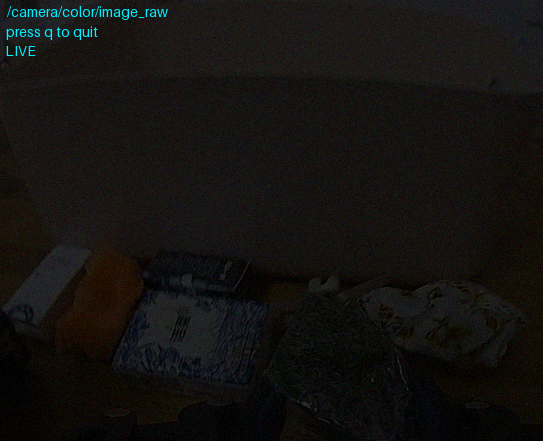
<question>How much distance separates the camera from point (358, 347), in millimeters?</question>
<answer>132 millimetres.</answer>
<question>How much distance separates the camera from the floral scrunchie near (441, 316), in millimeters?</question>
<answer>194 millimetres.</answer>
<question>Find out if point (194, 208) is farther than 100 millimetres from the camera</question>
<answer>Yes.</answer>
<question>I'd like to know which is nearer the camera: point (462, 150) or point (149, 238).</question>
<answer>Point (462, 150).</answer>
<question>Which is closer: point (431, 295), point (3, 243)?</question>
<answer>Point (431, 295).</answer>
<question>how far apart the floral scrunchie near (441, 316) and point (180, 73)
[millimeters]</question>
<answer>152 millimetres.</answer>
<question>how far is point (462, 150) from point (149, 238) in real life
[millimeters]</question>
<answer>163 millimetres.</answer>
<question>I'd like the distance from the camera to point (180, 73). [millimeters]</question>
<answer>184 millimetres.</answer>
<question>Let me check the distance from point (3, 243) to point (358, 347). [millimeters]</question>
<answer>289 millimetres.</answer>
